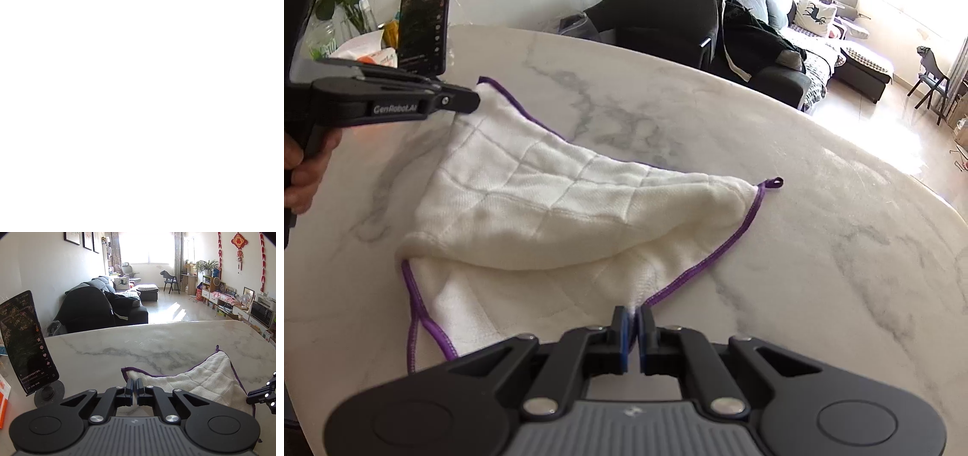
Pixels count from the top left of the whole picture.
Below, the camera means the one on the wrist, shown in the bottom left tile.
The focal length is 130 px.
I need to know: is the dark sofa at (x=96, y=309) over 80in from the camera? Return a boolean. false
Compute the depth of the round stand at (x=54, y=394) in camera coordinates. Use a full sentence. Relative to the camera, the round stand at (x=54, y=394) sits at a depth of 8.5in.
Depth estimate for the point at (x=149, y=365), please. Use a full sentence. In this image, the depth of the point at (x=149, y=365) is roughly 10.8in.
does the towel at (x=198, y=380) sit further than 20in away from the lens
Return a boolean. false
